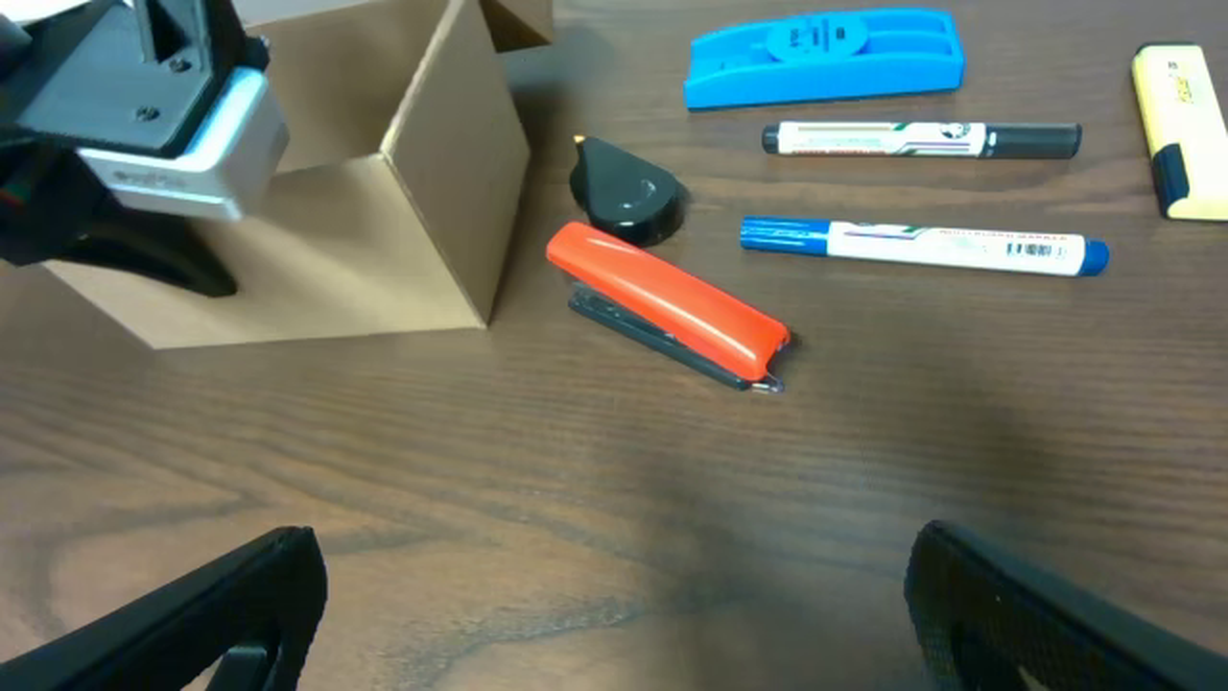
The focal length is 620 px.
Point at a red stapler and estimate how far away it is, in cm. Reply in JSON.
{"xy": [637, 296], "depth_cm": 24.0}
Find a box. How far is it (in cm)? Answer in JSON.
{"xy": [365, 256], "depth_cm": 25.3}
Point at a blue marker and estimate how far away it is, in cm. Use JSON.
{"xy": [1029, 252], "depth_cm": 23.8}
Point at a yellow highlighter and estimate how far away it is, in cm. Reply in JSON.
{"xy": [1182, 121], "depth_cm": 26.5}
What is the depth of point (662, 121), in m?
0.364
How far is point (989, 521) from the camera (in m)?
0.196
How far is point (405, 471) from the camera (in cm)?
25.2
